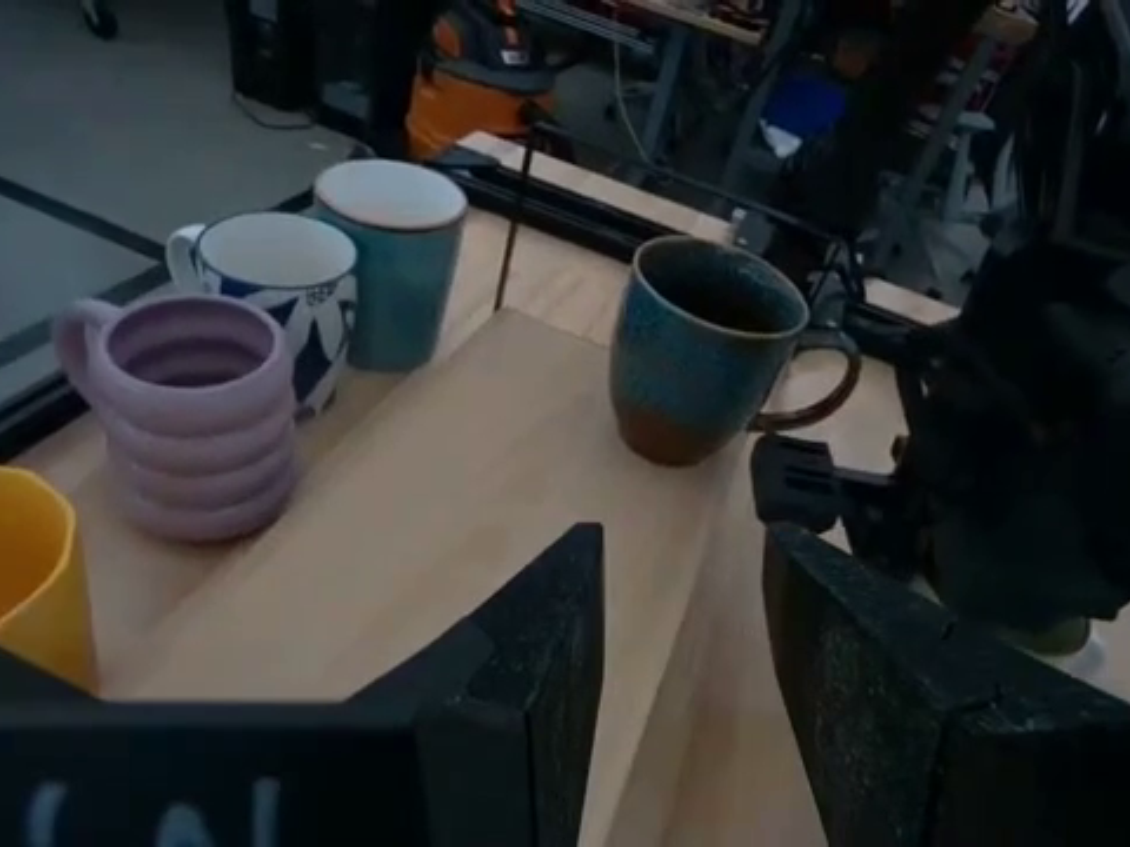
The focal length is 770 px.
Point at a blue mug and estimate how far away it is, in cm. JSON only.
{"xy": [387, 201], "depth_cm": 47.5}
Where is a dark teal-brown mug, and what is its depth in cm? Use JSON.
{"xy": [709, 328], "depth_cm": 38.5}
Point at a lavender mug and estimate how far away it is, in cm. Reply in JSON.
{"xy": [177, 363], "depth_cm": 38.2}
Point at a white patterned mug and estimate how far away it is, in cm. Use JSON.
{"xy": [271, 259], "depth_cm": 41.4}
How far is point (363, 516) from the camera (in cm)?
37.7
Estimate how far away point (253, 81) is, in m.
2.67
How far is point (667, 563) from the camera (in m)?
0.40
